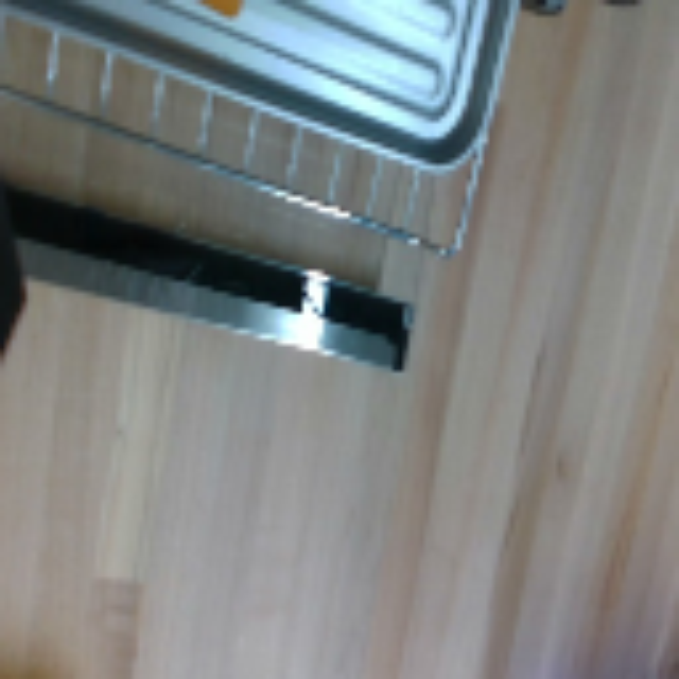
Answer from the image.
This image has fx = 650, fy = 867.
what is distance of the point at (135,246) to the camera Answer: 36.3 cm
what is distance of the point at (570,389) to the camera Answer: 45.9 cm
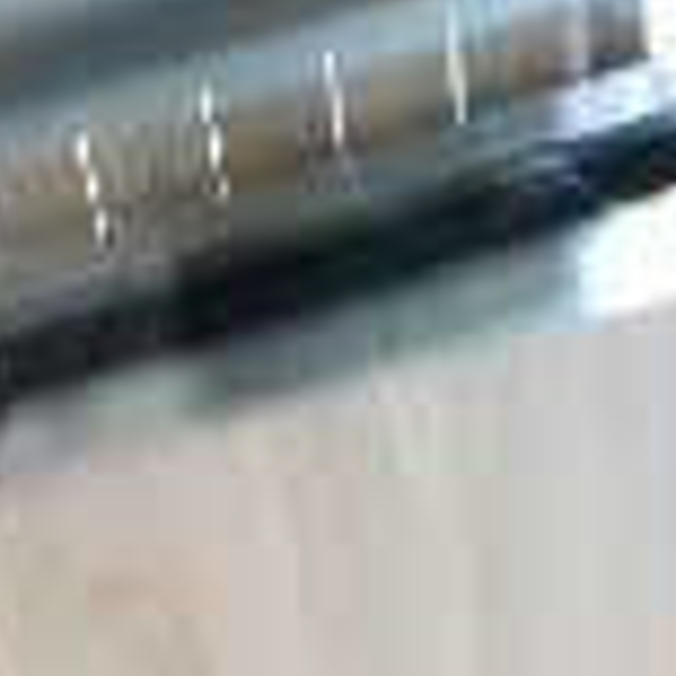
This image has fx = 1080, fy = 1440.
what is distance of the point at (399,662) to the camera Answer: 35.1 cm
what is distance of the point at (30,618) to the camera Answer: 32.8 cm
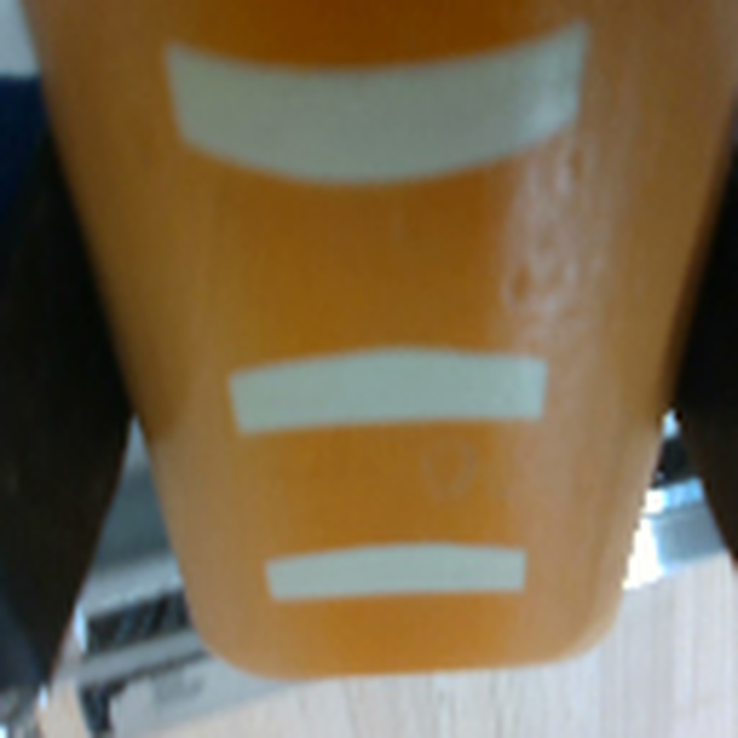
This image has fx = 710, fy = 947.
what is distance of the point at (677,625) to the camera Answer: 27.8 cm
what is distance of the point at (648,712) to the camera Answer: 29.0 cm
